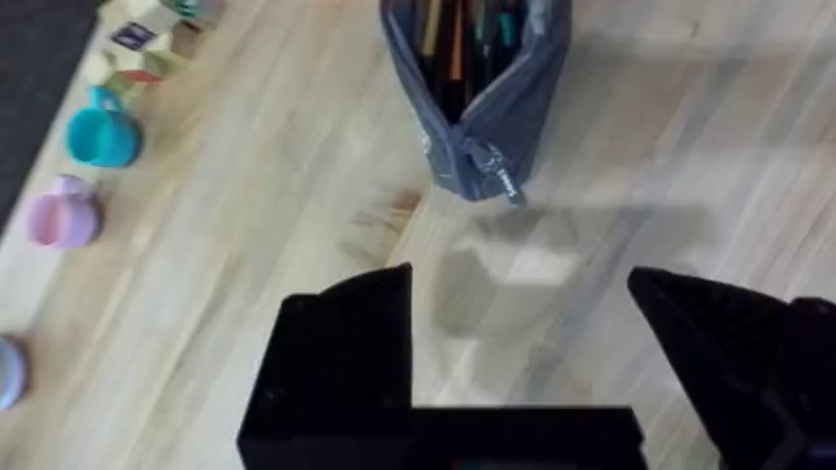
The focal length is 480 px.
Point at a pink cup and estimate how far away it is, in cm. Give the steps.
Location: (63, 214)
Endpoints: (64, 175), (64, 247)
Size in pixels = 247 - 175 = 72 px
True size ≈ 6.9 cm
Distance = focal length * true size / size in pixels = 480 * 6.9 / 72 = 46.0 cm
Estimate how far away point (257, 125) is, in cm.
44.1
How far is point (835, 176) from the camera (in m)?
0.314
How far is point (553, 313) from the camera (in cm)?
36.0
